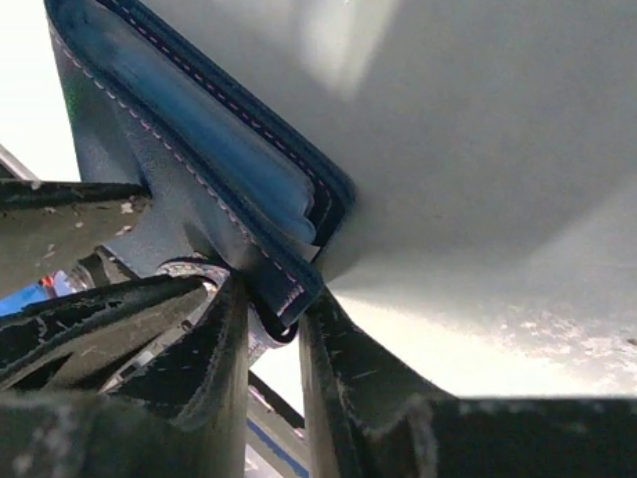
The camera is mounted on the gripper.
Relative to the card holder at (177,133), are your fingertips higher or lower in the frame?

Lower.

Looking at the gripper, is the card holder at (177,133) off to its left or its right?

Left.

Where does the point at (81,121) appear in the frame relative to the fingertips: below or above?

Above.

